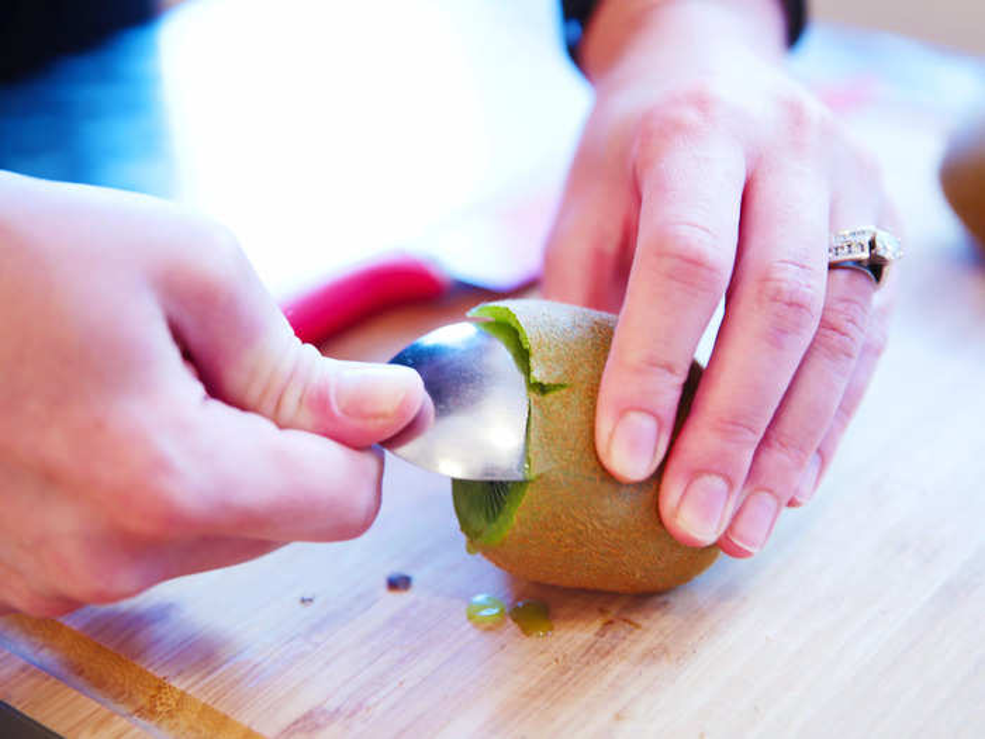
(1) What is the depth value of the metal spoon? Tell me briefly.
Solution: Depth: 276 millimeters.
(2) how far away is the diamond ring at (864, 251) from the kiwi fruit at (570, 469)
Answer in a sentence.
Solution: I get 74 millimeters.
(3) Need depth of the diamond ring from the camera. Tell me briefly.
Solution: Close to 296 millimeters.
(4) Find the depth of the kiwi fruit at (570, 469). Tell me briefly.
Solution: Depth: 274 millimeters.
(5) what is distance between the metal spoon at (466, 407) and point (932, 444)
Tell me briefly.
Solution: Somewhere around 115 millimeters.
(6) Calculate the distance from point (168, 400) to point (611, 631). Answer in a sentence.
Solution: My estimate is 100 millimeters.
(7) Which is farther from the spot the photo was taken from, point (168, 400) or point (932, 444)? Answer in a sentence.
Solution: Point (932, 444) is further.
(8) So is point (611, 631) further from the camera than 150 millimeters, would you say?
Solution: yes
